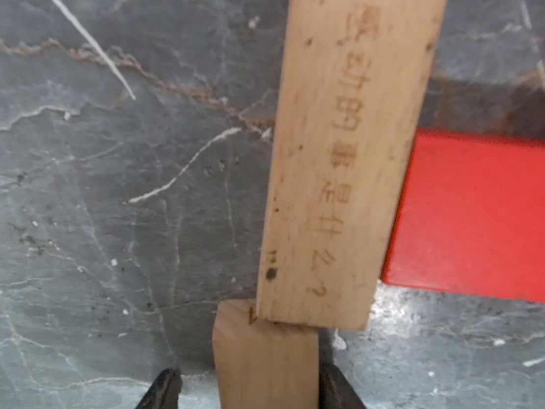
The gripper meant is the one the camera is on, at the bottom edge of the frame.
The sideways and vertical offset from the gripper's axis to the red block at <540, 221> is 55 millimeters right and 58 millimeters up.
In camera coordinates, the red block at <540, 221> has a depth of 62 millimeters.
